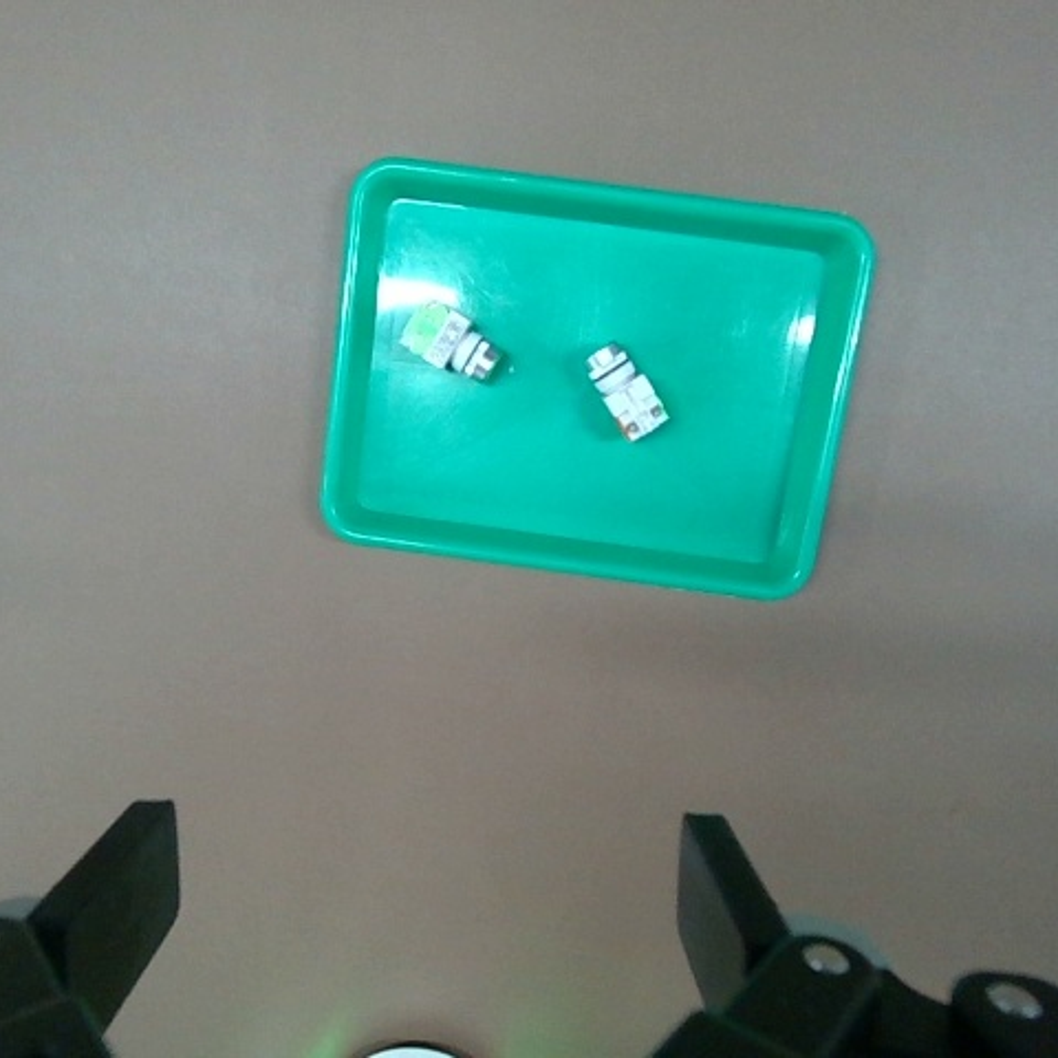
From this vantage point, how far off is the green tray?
58.6 centimeters
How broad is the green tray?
33.9 centimeters
